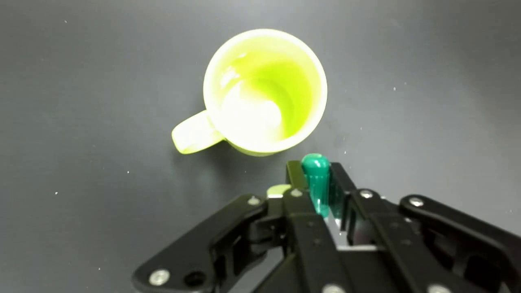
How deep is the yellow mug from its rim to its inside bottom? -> Around 9.3 cm
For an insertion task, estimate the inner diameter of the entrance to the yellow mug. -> Around 7.7 cm
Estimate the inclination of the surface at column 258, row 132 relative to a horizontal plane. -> Around 4 degrees
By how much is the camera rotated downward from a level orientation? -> Around 85 degrees
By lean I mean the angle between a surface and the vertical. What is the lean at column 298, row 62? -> Around 6 degrees
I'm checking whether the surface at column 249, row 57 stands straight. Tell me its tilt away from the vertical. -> Around 1 degree
